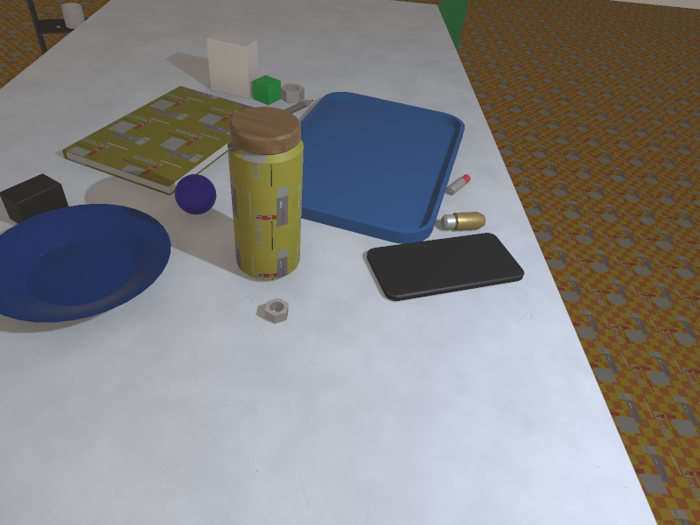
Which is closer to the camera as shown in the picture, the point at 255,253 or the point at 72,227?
the point at 255,253

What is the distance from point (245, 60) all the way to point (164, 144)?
197 millimetres

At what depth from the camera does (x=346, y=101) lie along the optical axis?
0.80 metres

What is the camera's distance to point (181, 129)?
670 mm

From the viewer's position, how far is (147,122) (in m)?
0.68

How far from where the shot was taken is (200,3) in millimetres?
1111

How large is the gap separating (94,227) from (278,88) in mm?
376

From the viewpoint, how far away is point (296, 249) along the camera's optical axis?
48.6 cm

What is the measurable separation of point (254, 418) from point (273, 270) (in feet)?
0.48

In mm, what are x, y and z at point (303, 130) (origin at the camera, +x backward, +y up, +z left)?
(-714, 182, 65)

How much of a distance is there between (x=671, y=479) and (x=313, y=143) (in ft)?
3.78

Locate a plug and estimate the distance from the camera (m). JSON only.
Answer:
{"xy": [463, 220], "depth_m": 0.567}

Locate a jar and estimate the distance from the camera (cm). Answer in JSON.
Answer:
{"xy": [266, 190], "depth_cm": 42.1}

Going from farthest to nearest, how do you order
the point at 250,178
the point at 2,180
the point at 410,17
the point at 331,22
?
the point at 410,17 > the point at 331,22 > the point at 2,180 > the point at 250,178

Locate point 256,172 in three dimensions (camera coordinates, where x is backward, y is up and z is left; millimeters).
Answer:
(-410, 71, 74)

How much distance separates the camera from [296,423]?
1.260 feet

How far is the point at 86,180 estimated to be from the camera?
23.19 inches

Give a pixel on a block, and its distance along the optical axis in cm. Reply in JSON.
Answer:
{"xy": [267, 89], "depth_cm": 75.8}

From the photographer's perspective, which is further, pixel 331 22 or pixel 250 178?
pixel 331 22

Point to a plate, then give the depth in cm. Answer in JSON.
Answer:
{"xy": [79, 262], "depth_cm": 48.4}

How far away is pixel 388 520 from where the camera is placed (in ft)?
1.11
